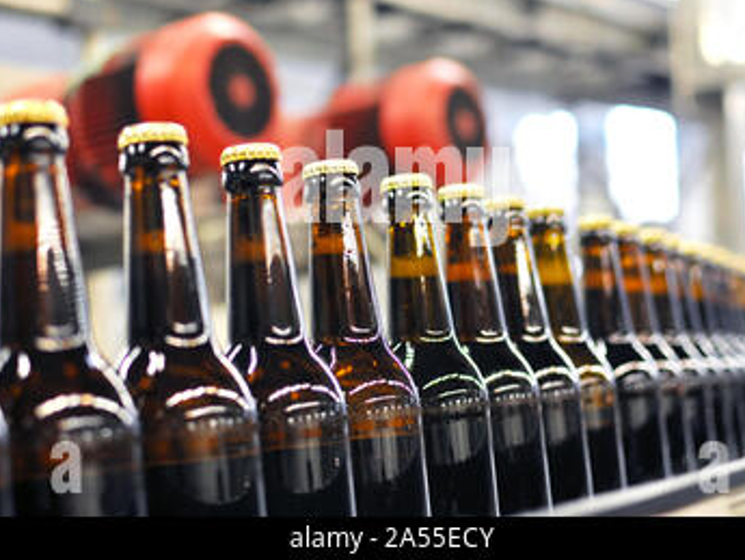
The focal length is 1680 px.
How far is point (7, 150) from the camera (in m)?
0.687
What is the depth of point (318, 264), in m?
0.842
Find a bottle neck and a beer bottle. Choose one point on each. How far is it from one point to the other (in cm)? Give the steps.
Bottle neck: at (37, 243), depth: about 68.5 cm
Beer bottle: at (52, 338), depth: about 68.3 cm
Offset in the image plane: about 3.9 cm
Depth offset = 68.5 - 68.3 = 0.2 cm
Total distance = sqrt(offset in the image plane^2 + depth offset^2) = sqrt(3.9^2 + 0.2^2) = 3.9 cm
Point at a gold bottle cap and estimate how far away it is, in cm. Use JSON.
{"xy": [29, 113], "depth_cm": 68.4}
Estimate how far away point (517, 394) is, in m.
0.867
